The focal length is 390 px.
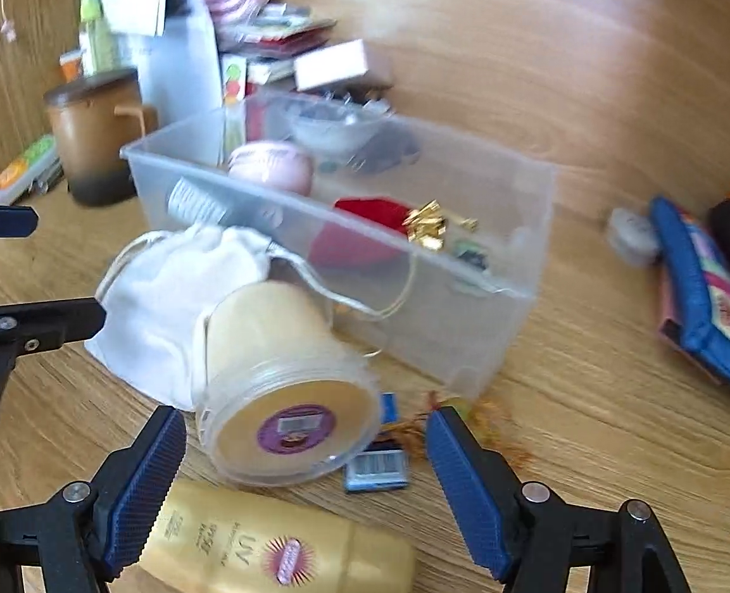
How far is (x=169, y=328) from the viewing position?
0.530 feet

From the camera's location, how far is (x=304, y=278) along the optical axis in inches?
7.81

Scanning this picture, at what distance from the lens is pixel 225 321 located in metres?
0.150

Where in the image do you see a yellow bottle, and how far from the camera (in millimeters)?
(283, 564), 104 millimeters

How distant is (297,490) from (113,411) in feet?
0.327

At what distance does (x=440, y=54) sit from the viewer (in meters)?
0.332

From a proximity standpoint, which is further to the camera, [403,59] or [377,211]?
[403,59]

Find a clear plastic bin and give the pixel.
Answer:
[436, 305]

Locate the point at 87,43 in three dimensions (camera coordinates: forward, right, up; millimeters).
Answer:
(262, -268, 269)

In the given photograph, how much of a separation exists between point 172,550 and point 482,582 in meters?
0.123

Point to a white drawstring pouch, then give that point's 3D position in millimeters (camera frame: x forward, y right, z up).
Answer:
[177,299], at (162, -84, -1)

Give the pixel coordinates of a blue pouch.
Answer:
[701, 299]

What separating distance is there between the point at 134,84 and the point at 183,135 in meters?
0.079

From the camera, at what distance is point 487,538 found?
67mm

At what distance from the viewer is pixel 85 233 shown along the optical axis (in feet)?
0.850

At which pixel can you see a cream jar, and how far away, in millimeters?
[290,400], 120 millimeters

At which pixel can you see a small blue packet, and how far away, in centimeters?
(376, 466), 15.4 centimeters

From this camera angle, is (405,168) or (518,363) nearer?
(518,363)

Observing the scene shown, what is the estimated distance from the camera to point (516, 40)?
0.293 meters

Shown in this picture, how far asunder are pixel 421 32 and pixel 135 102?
274mm

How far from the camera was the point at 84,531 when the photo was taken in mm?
51

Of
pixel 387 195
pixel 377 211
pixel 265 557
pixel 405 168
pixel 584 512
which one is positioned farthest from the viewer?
pixel 387 195

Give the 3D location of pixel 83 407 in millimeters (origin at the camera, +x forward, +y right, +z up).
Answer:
(156, -142, -56)
